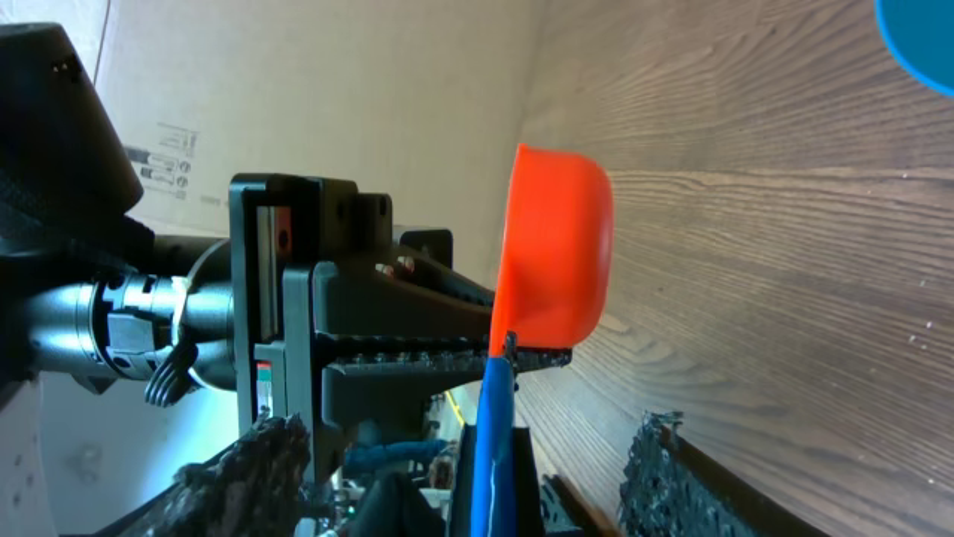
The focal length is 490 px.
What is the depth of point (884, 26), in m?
0.206
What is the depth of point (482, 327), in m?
0.145
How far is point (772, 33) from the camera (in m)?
0.389
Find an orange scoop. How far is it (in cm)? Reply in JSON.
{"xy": [558, 233], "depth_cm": 12.6}
